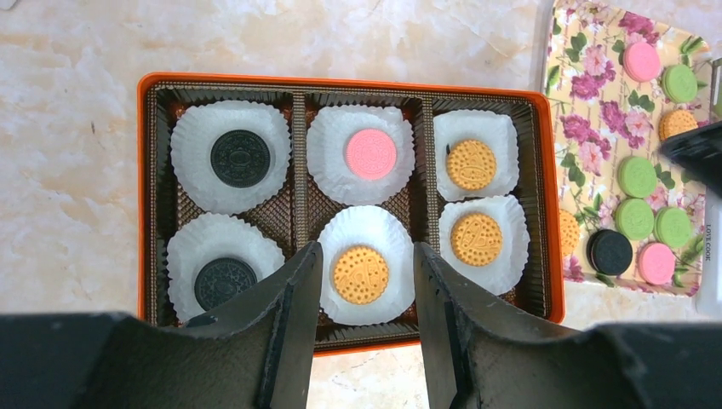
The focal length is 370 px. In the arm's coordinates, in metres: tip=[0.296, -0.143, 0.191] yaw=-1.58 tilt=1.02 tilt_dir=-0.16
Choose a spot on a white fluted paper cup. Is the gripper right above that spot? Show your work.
White fluted paper cup: pixel (192, 183)
Spot straight below the gripper: (318, 251)
Gap right in the picture ≈ -0.099 m
Gap up in the picture ≈ 0.052 m
Picture right, in the arm's axes = (cos(yaw), sin(yaw)) = (cos(-1.58), sin(-1.58)) = (-0.009, -1.000)
Picture up, in the arm's axes = (-sin(yaw), cos(yaw)) = (1.000, -0.009)
Move = gap right · picture right + gap up · picture up = -0.099 · (-0.009, -1.000) + 0.052 · (1.000, -0.009) = (0.053, 0.099) m
Goal = tip + move = (0.296, -0.143) + (0.053, 0.099) = (0.349, -0.044) m
Distance to move = √(0.053² + 0.099²) = 0.112 m
Lined up (within 0.02 m)? 0.112 ≥ 0.02, so no
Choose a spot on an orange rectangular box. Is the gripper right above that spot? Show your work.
Orange rectangular box: pixel (340, 82)
Spot straight below the gripper: (318, 251)
Gap right in the picture ≈ 0.007 m
Gap up in the picture ≈ 0.127 m
Picture right, in the arm's axes = (cos(yaw), sin(yaw)) = (cos(-1.58), sin(-1.58)) = (-0.009, -1.000)
Picture up, in the arm's axes = (-sin(yaw), cos(yaw)) = (1.000, -0.009)
Move = gap right · picture right + gap up · picture up = 0.007 · (-0.009, -1.000) + 0.127 · (1.000, -0.009) = (0.127, -0.008) m
Goal = tip + move = (0.296, -0.143) + (0.127, -0.008) = (0.423, -0.151) m
Distance to move = √(0.127² + (-0.008)²) = 0.127 m
Lined up (within 0.02 m)? 0.127 ≥ 0.02, so no
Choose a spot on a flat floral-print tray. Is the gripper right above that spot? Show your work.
Flat floral-print tray: pixel (587, 111)
Spot straight below the gripper: (318, 251)
Gap right in the picture ≈ 0.282 m
Gap up in the picture ≈ 0.150 m
Picture right, in the arm's axes = (cos(yaw), sin(yaw)) = (cos(-1.58), sin(-1.58)) = (-0.009, -1.000)
Picture up, in the arm's axes = (-sin(yaw), cos(yaw)) = (1.000, -0.009)
Move = gap right · picture right + gap up · picture up = 0.282 · (-0.009, -1.000) + 0.150 · (1.000, -0.009) = (0.147, -0.283) m
Goal = tip + move = (0.296, -0.143) + (0.147, -0.283) = (0.443, -0.426) m
Distance to move = √(0.147² + (-0.283)²) = 0.319 m
Lined up (within 0.02 m)? 0.319 ≥ 0.02, so no
